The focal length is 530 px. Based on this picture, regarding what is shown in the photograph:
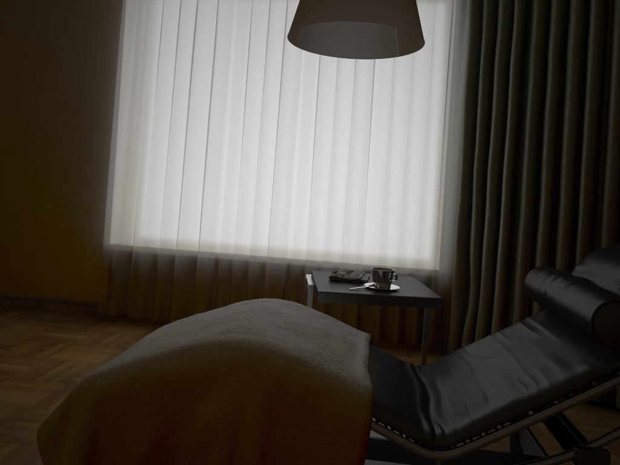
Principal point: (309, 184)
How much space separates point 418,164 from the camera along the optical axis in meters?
3.17

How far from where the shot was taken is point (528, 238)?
8.78ft

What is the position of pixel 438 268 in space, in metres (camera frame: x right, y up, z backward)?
(0.74, -0.49, -3.11)

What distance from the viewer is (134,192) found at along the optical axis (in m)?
3.36

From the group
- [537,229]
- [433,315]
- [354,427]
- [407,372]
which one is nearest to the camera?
[354,427]

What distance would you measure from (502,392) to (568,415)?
120 centimetres

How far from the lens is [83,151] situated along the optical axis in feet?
11.3

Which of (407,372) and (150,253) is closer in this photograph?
(407,372)

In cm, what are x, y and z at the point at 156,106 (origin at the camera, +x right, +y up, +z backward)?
(-95, 48, -330)

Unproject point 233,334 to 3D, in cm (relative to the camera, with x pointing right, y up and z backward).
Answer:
(-21, -41, -146)

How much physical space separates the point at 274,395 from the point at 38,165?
2796 millimetres

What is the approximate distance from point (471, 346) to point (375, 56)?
3.55 ft

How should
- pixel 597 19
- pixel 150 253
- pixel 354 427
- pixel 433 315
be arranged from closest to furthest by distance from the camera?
pixel 354 427 → pixel 597 19 → pixel 433 315 → pixel 150 253

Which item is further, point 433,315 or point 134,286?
point 134,286

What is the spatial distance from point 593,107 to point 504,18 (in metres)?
0.69

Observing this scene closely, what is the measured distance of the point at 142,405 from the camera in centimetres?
139

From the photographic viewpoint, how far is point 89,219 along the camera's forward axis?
3.45 metres

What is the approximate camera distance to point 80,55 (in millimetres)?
3469

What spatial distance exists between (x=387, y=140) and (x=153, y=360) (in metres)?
2.09

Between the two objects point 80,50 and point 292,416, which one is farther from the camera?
point 80,50

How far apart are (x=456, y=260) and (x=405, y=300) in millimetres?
1026

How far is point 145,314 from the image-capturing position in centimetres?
332

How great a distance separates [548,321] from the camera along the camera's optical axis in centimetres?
173
